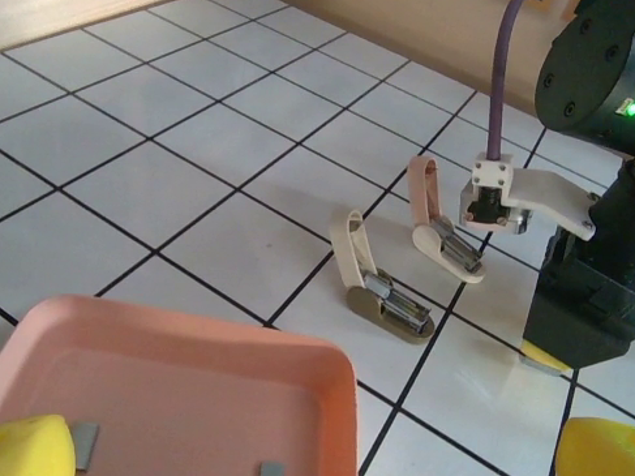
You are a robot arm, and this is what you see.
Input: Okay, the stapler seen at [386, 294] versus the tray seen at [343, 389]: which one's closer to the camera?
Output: The tray
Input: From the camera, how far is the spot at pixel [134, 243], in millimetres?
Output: 375 millimetres
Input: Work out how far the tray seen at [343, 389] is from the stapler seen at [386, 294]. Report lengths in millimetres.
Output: 92 millimetres
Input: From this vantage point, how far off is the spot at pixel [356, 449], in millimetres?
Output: 251 millimetres
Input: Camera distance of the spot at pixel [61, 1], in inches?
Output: 21.9 inches
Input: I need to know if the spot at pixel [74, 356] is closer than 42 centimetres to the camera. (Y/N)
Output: Y
